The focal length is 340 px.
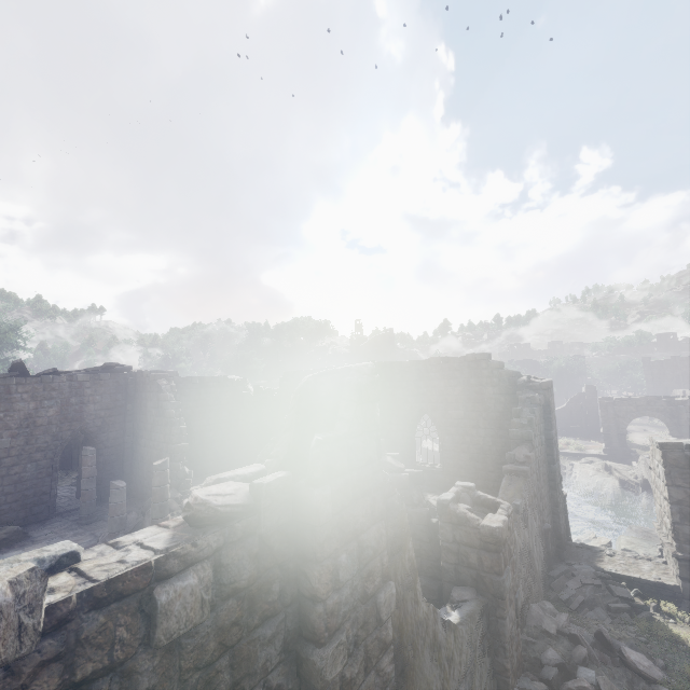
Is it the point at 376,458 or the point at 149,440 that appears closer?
the point at 376,458

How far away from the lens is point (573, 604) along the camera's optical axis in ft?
37.4

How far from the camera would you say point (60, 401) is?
57.9 ft

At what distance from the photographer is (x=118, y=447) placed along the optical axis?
63.6 feet

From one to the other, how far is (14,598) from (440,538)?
8214 mm

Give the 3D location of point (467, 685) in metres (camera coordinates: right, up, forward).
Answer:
(2.23, -6.20, 6.29)

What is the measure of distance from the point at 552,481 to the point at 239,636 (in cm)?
1609

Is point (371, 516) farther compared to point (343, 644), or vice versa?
point (371, 516)

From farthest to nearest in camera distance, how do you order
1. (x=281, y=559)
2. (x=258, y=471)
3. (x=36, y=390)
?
(x=36, y=390) → (x=258, y=471) → (x=281, y=559)

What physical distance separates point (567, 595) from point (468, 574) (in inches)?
287

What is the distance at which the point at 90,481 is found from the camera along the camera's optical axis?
15750 mm

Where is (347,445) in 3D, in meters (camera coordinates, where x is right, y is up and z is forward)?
(0.03, -1.13, 3.88)

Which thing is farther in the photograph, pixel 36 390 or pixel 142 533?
pixel 36 390

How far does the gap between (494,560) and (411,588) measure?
11.2ft

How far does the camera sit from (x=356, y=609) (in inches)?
145

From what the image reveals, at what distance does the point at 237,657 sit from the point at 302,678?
0.83 meters

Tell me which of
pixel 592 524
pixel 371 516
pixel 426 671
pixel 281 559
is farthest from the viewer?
pixel 592 524

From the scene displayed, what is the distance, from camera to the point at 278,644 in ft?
10.6

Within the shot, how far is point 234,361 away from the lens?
254 ft

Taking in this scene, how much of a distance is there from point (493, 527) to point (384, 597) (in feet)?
14.9

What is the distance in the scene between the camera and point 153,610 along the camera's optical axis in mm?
2381

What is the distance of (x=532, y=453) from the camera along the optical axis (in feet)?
42.8

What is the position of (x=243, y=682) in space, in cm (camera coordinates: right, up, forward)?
(-86, -285, 291)
